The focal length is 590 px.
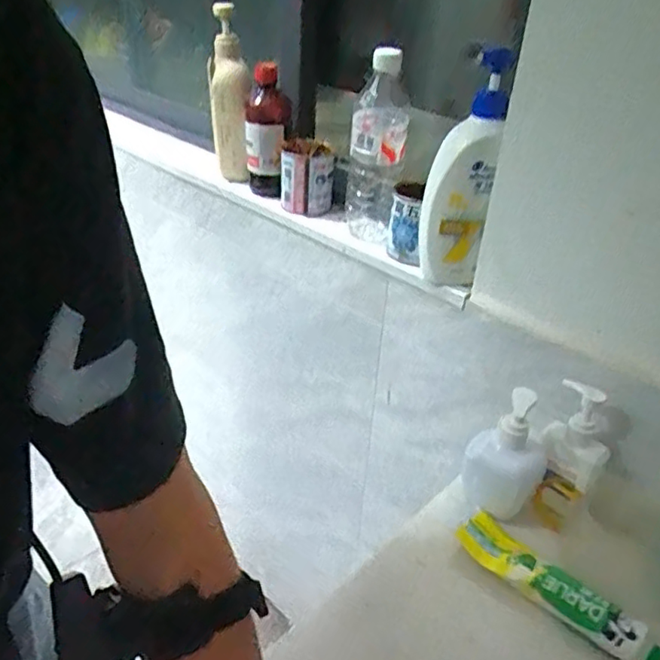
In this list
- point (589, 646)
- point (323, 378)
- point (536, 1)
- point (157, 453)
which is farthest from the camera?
point (323, 378)

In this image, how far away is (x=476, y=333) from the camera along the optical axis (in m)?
0.661

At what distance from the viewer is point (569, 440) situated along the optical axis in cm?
58.2

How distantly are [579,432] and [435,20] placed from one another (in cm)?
50.8

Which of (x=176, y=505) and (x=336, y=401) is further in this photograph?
(x=336, y=401)

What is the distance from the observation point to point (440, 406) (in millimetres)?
750

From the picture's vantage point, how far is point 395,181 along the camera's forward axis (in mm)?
731

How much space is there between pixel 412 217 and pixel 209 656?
487 millimetres

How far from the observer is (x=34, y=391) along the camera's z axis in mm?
262

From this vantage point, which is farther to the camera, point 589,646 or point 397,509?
point 397,509

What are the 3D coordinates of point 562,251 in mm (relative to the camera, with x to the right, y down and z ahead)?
(269, -91, 684)

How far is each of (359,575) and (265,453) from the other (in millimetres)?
488

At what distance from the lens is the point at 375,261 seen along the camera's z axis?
29.39 inches

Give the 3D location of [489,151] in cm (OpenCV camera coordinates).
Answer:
(15.8, -17.8, 58.8)

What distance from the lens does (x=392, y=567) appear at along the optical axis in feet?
1.858

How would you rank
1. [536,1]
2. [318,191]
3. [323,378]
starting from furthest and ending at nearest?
[323,378], [318,191], [536,1]

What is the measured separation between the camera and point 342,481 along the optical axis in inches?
37.45

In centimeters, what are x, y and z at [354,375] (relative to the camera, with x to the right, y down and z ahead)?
(3.6, 6.7, 86.7)

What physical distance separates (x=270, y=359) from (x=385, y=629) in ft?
1.702

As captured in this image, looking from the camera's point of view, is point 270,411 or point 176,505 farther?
point 270,411

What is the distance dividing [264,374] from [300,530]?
0.917ft

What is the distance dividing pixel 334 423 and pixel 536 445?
0.381 metres

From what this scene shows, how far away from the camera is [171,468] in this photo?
1.083 ft
